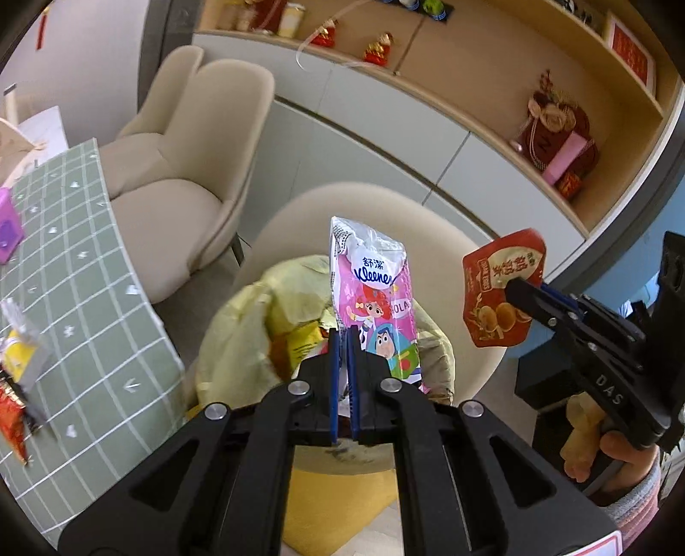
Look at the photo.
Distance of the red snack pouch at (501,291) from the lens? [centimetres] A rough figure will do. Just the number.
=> 15
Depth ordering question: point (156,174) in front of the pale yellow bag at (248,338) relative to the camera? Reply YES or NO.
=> NO
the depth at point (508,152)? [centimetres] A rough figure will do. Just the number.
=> 48
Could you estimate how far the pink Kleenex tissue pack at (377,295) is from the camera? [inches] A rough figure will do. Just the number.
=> 6
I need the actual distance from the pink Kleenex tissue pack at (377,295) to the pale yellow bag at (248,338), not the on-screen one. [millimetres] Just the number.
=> 109
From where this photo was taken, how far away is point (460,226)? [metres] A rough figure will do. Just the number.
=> 0.65
